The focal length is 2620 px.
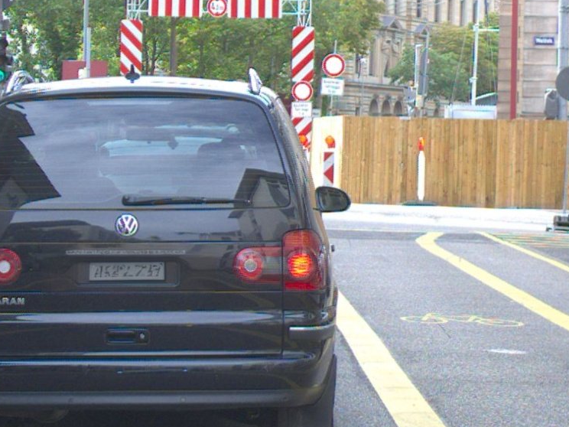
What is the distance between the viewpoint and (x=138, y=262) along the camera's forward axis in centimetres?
1057

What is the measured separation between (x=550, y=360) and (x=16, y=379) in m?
7.70

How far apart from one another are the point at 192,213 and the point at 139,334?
0.53 meters

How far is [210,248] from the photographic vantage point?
10.7 m

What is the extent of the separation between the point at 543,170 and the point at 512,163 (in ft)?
2.32

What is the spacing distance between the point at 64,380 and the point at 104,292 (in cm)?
39

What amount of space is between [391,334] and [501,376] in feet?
8.92

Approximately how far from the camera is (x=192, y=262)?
34.7 feet

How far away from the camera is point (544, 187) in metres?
58.9

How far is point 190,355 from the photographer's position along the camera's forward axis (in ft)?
34.7

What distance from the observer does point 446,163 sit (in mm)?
59205

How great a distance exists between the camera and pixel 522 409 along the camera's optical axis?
572 inches

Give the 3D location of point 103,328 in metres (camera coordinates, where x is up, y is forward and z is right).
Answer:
(-0.46, 10.59, -0.73)

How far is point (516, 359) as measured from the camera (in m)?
17.7

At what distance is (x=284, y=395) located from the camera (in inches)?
415

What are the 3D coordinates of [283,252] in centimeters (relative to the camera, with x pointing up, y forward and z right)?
(-16, 1064, -1)

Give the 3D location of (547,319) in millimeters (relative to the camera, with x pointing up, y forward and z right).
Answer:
(-871, 21734, 2180)
